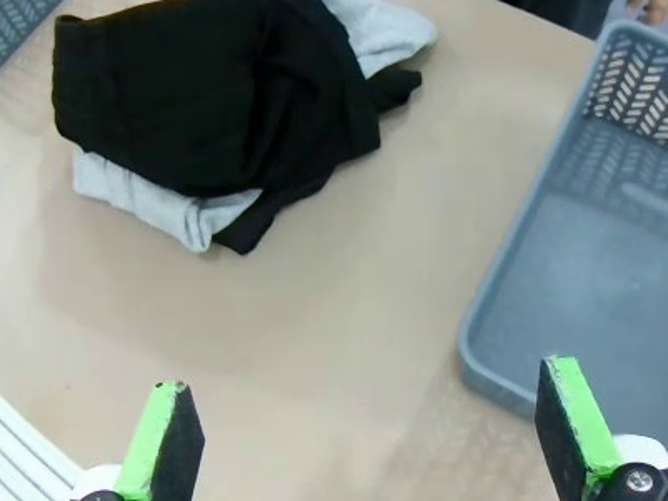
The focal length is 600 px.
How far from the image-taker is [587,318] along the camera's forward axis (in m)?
0.459

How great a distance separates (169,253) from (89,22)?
0.212 meters

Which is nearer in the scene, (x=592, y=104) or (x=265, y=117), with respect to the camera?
(x=265, y=117)

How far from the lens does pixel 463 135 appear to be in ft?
1.751

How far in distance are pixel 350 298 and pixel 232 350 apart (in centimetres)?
10.6

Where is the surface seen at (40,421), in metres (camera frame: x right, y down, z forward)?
(-0.263, 0.152, 0.484)

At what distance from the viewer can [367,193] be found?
52.3cm

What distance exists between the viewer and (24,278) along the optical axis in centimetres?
53.4

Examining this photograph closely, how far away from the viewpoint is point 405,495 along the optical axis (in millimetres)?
434

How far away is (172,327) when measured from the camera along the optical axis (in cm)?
50.1

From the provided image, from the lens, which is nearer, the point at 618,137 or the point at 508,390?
the point at 508,390

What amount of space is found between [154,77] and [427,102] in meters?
0.257

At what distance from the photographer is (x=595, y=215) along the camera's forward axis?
48.8cm

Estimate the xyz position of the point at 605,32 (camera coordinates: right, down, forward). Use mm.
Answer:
(206, -167, 411)

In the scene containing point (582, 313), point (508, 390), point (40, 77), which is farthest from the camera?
point (40, 77)

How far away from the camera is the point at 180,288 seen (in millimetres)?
512

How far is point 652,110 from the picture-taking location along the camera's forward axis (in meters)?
0.474

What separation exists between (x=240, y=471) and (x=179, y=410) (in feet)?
1.168

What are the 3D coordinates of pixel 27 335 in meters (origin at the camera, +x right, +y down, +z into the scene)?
(-0.286, 0.080, 0.513)

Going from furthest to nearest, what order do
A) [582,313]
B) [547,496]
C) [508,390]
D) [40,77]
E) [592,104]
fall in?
[40,77] > [592,104] > [582,313] > [547,496] > [508,390]

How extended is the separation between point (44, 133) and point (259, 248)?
285 mm

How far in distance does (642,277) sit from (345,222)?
0.846ft

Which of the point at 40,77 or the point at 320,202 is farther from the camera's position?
the point at 40,77
